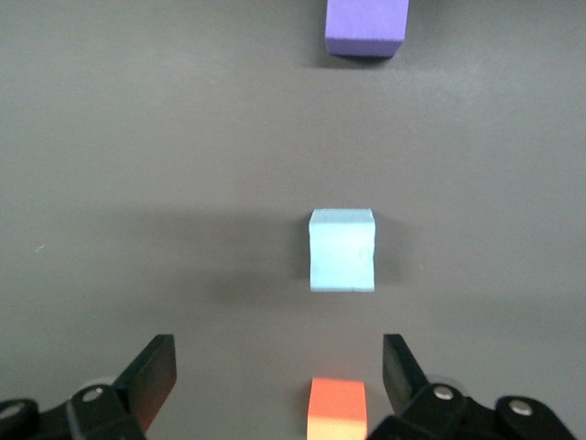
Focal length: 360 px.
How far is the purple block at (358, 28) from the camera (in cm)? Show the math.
True size ≈ 6.1 cm
Endpoints: (326, 28), (405, 28)
Apparent size = 405 − 326 = 79 px
Depth = focal length × true size / apparent size = 360 × 6.1 / 79 = 27.8 cm
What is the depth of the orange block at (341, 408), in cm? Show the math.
True size ≈ 6.0 cm
Endpoints: (309, 408), (365, 408)
Apparent size = 365 − 309 = 56 px
Depth = focal length × true size / apparent size = 360 × 6.0 / 56 = 38.6 cm
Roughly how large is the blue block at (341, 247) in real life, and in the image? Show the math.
True size ≈ 8.1 cm
Endpoints: (341, 209), (341, 291)
Apparent size = 291 − 209 = 82 px
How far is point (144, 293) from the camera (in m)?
0.42
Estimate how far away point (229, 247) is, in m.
0.40
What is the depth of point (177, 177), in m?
0.39
